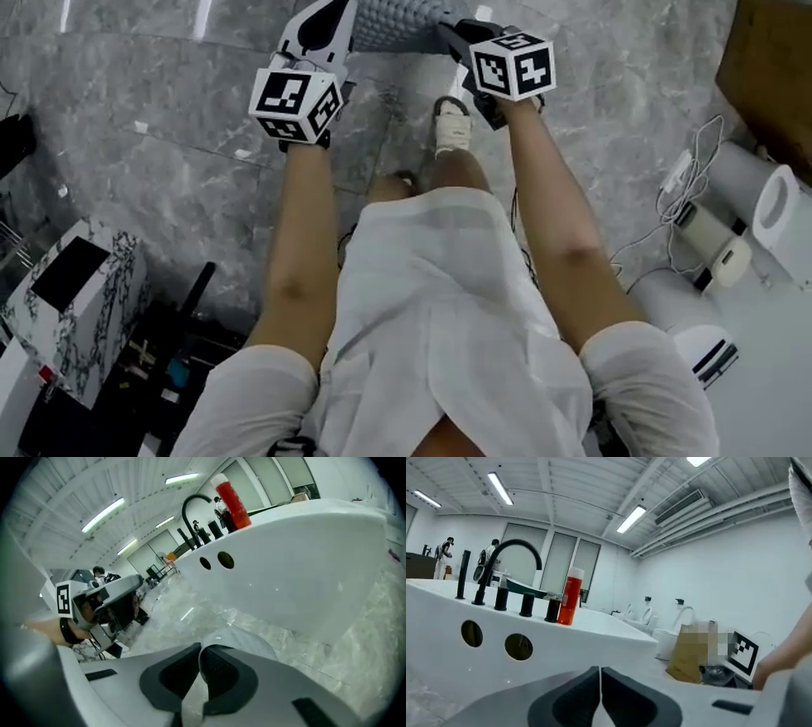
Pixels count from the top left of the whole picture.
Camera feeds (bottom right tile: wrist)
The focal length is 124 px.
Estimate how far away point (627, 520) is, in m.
2.473
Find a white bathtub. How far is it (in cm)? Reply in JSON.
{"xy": [518, 646], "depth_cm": 41.7}
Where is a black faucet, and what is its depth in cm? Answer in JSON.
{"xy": [488, 572], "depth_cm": 37.4}
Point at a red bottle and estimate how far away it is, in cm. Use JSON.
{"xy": [571, 596], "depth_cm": 44.7}
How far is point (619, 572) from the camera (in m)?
4.435
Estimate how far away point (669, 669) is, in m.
1.417
